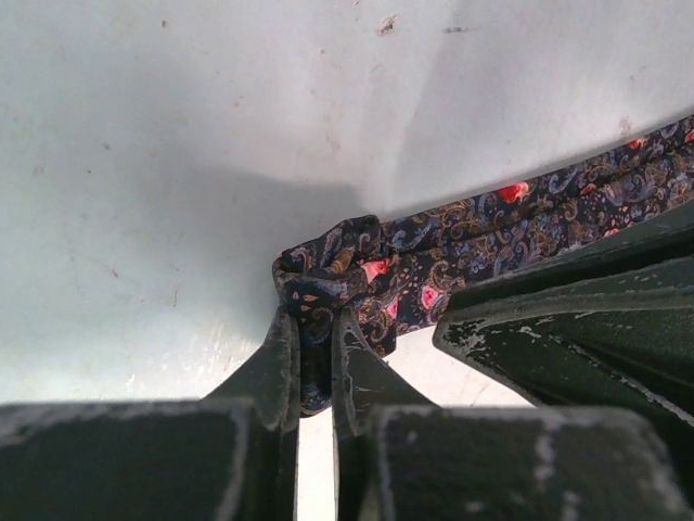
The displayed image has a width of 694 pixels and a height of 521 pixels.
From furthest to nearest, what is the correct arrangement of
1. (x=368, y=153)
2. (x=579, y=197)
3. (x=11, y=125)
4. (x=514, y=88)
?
1. (x=579, y=197)
2. (x=514, y=88)
3. (x=368, y=153)
4. (x=11, y=125)

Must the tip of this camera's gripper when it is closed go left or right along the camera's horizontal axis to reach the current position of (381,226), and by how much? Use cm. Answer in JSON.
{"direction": "right", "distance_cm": 2.1}

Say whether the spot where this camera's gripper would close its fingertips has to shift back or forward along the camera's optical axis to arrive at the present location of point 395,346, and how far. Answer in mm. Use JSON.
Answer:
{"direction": "forward", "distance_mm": 35}

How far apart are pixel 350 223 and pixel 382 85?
0.163 feet

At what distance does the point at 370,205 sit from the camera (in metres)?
0.17

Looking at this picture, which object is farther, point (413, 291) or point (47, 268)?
point (413, 291)

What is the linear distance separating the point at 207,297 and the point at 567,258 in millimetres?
111

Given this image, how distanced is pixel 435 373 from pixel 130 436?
19.5 centimetres

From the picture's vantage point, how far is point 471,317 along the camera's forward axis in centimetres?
13.5

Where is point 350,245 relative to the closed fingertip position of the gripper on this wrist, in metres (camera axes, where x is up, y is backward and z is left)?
(0.023, -0.016, -0.010)

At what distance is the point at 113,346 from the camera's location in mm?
140

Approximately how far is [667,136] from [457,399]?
0.18 m

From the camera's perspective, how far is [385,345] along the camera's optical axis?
0.18 m

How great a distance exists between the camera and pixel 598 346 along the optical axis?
0.12m

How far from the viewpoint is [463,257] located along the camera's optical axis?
0.19m

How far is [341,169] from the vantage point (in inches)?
6.50

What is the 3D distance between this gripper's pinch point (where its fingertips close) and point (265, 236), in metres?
0.03

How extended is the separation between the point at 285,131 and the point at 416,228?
63 mm

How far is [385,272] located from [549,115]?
4.35 inches

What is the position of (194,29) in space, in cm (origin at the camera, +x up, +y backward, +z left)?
(6.6, -13.0, 4.3)

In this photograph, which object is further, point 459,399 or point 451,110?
point 459,399

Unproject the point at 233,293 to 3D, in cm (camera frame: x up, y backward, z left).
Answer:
(-1.1, -15.6, 3.8)

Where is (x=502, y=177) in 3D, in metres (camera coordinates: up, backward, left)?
(0.036, -0.206, -0.068)

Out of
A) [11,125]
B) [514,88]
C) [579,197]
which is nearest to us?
[11,125]

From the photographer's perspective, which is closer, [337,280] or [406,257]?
[337,280]

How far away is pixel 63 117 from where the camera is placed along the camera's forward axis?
0.12 m

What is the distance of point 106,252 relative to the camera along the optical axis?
132 mm
